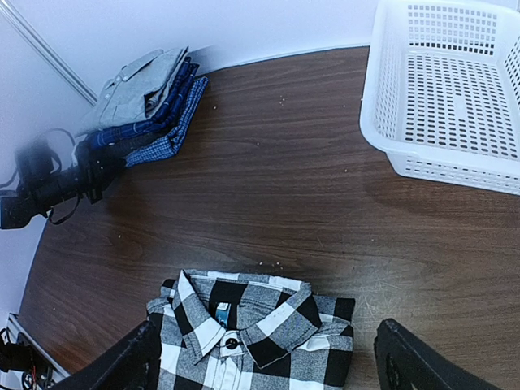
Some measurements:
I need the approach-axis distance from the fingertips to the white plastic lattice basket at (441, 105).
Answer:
~30.1 cm
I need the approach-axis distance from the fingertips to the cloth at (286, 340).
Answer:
~9.7 cm
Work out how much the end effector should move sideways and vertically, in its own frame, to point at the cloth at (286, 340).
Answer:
1.9 cm right; 13.5 cm down
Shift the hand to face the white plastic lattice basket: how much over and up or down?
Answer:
26.2 cm right; 7.2 cm up
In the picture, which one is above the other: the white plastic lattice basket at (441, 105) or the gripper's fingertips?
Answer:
the white plastic lattice basket at (441, 105)
